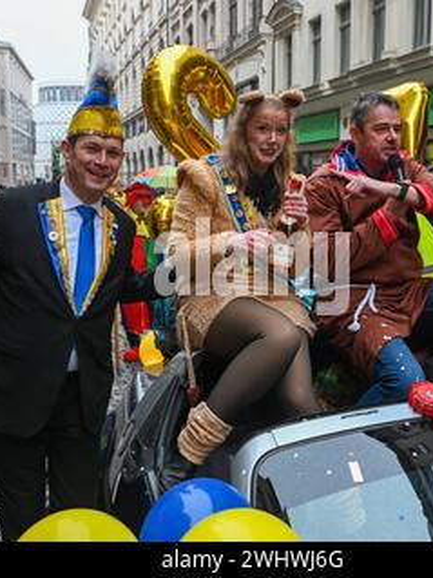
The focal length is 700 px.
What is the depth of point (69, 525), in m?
1.440
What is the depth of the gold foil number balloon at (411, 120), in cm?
301.0
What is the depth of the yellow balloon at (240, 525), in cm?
133.5
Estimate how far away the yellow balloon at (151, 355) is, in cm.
313.8
